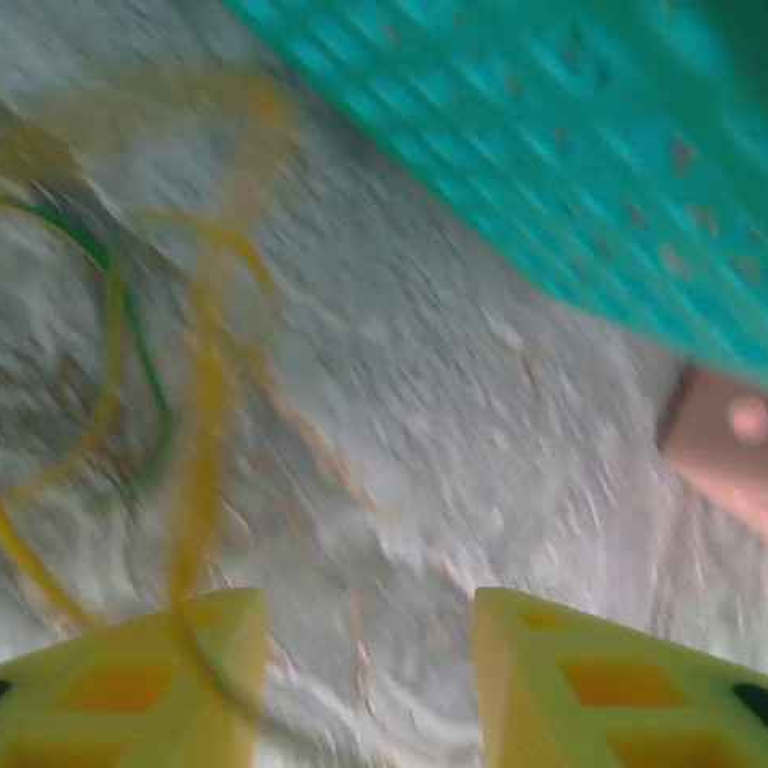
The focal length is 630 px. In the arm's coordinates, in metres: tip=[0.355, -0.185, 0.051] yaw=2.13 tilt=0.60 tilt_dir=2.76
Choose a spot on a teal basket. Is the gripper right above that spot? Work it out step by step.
Teal basket: at (604, 140)
Spot straight below the gripper: (281, 547)
Error right in the picture: about 0.010 m
Error up in the picture: about 0.062 m
Picture right, in the arm's axes = (cos(yaw), sin(yaw)) = (cos(2.13), sin(2.13)) = (-0.531, 0.848)
Picture up, in the arm's axes = (-sin(yaw), cos(yaw)) = (-0.848, -0.531)
Move = error right * picture right + error up * picture up = 0.010 * (-0.531, 0.848) + 0.062 * (-0.848, -0.531) = (-0.058, -0.024) m
Target = tip + move = (0.355, -0.185) + (-0.058, -0.024) = (0.297, -0.209) m
Distance to move = sqrt((-0.058)^2 + (-0.024)^2) = 0.063 m
Lined up (within 0.02 m)? 0.063 >= 0.02, so no
